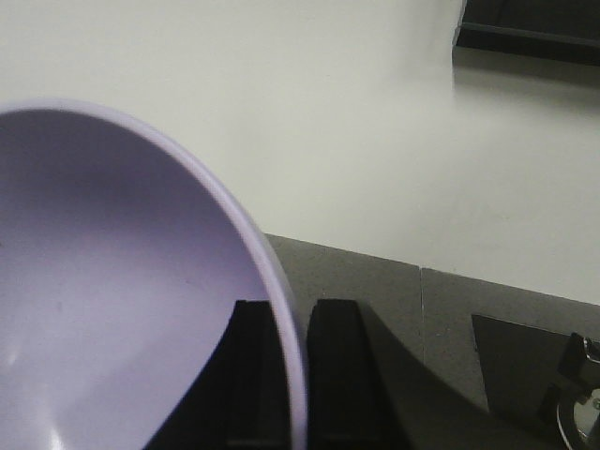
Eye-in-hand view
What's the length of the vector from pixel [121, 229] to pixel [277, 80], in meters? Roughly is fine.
Approximately 0.52 meters
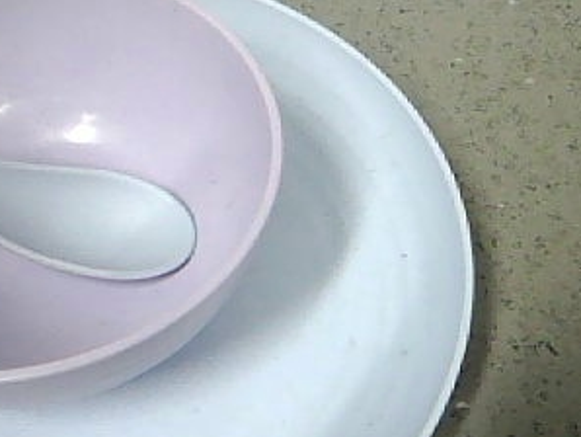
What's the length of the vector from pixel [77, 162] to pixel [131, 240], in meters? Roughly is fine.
Approximately 0.03 meters
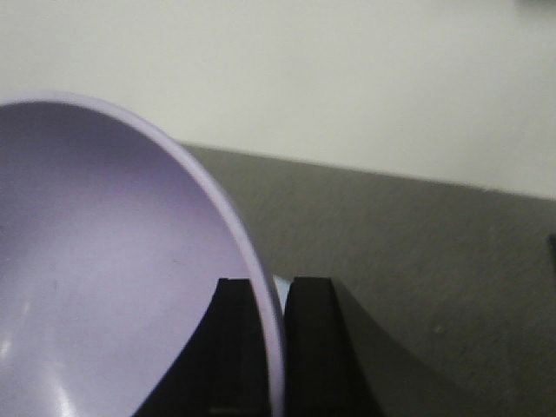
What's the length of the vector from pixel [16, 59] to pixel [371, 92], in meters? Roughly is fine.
Approximately 0.65 meters
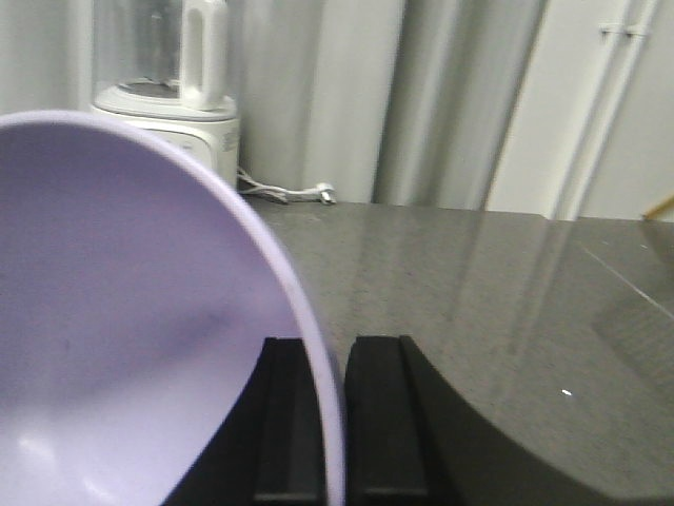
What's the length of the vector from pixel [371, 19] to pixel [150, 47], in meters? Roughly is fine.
Approximately 0.35 meters
